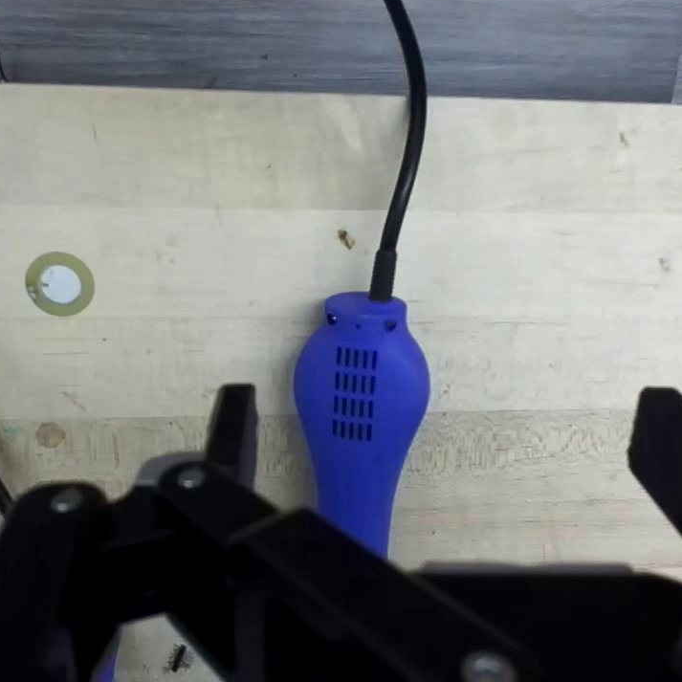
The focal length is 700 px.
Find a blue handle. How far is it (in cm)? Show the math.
Position in the image: (360, 372)
Edge pixels: (296, 401), (415, 434)
Size in the image = √((415 - 296)² + (434 - 401)²) = 123 px
Real size ≈ 5.0 cm
Depth = focal length × real size / size in the image = 700 × 5.0 / 123 = 28.5 cm
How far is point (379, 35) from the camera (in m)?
1.20
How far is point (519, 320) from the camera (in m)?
0.31
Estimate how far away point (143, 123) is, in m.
0.27
